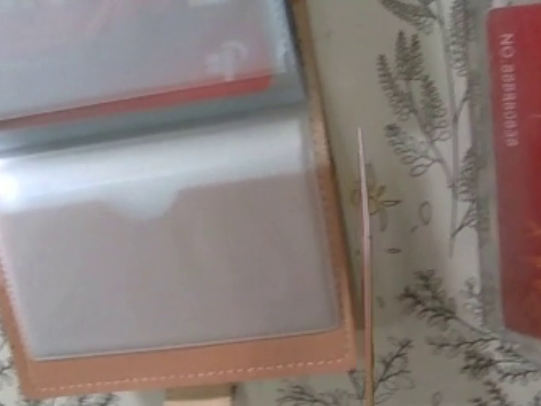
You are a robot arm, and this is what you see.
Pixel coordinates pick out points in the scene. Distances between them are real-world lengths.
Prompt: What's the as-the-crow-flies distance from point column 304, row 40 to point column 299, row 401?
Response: About 4.4 inches.

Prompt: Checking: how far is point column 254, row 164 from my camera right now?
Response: About 6.6 inches.

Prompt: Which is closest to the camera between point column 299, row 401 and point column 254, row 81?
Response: Point column 254, row 81.

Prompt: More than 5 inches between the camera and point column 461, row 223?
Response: Yes.

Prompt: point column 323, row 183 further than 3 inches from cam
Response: Yes.

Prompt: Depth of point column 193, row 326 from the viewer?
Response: About 7.1 inches.

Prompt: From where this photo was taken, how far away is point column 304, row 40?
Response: About 6.5 inches.

